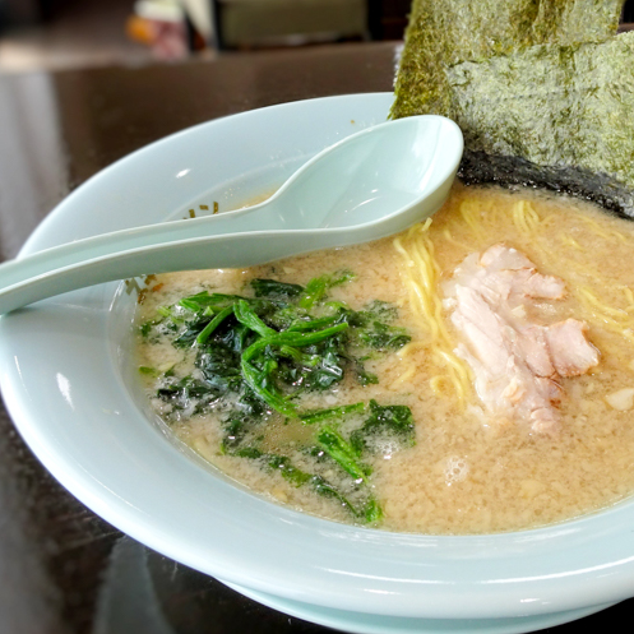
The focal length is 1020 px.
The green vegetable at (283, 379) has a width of 7.3 cm.
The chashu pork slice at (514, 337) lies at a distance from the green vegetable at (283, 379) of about 7.0 cm.
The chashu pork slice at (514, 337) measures 3.8 cm across.
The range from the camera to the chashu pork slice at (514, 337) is 30.5 cm.
